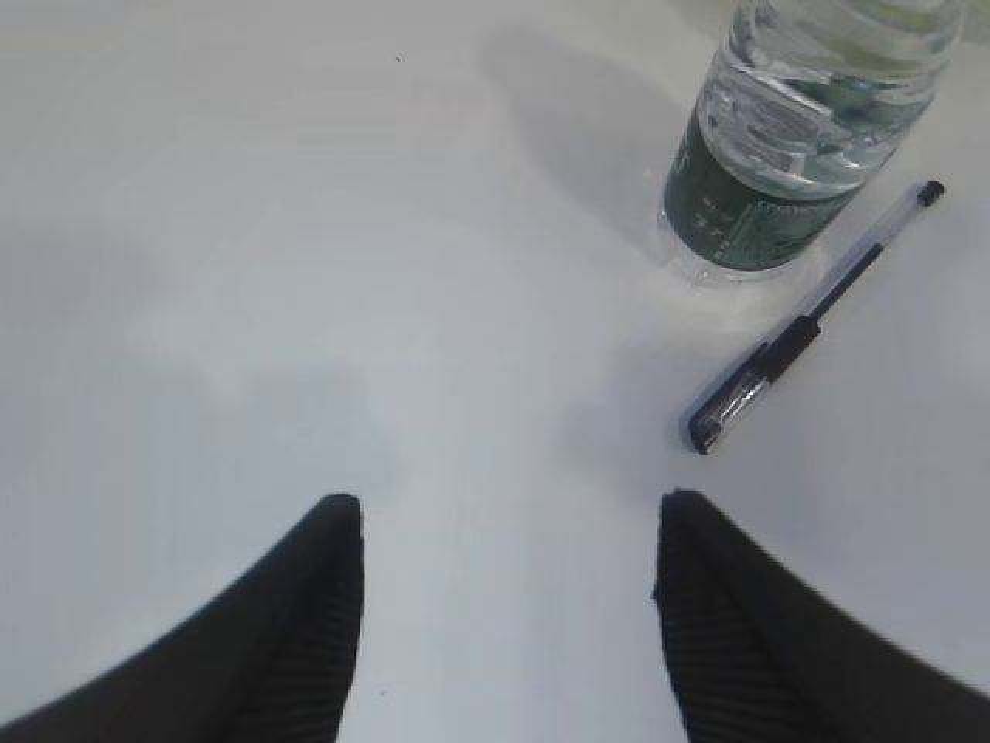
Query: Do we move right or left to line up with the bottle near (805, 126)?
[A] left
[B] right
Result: B
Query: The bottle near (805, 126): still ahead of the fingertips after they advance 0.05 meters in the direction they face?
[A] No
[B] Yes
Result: B
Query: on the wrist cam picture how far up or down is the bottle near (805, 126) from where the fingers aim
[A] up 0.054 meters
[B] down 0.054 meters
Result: A
